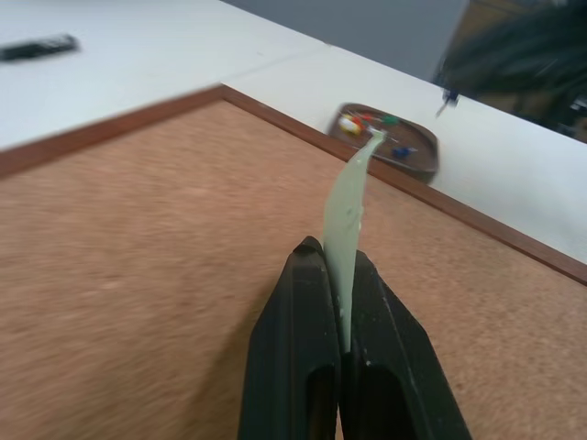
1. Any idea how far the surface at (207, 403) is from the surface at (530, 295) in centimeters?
16.1
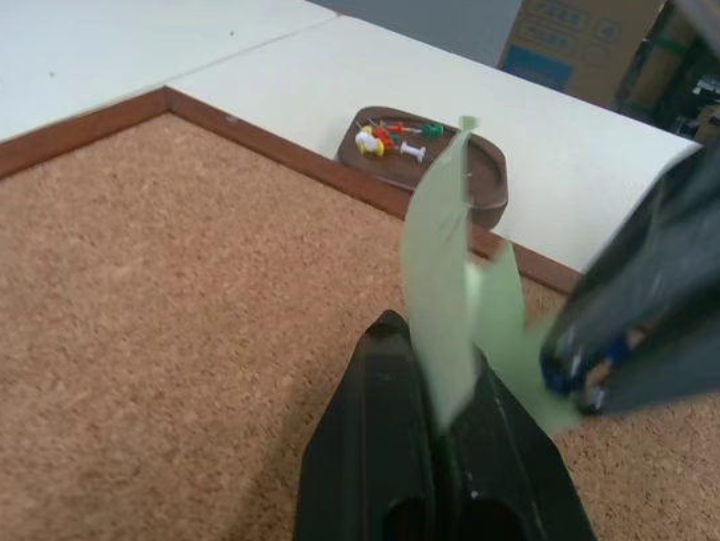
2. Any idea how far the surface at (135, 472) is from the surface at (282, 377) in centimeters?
4.4
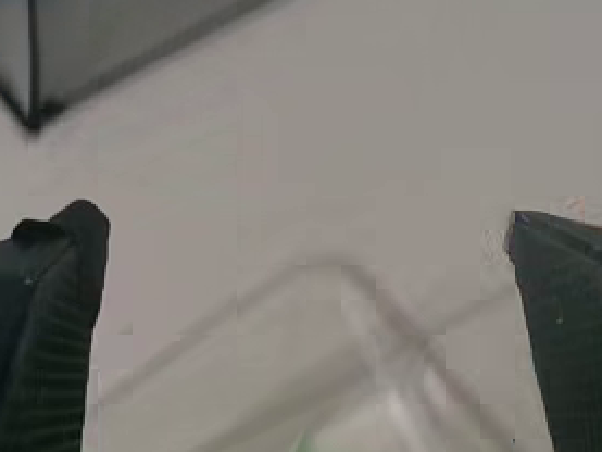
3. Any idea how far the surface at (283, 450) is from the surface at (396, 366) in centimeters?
4.0
